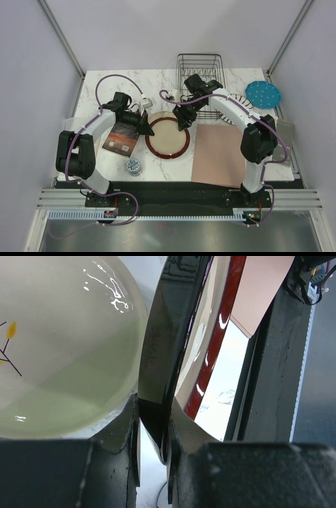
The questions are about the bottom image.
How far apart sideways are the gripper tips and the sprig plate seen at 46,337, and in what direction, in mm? 103 to the left
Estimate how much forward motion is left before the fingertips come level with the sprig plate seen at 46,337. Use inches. 3.1
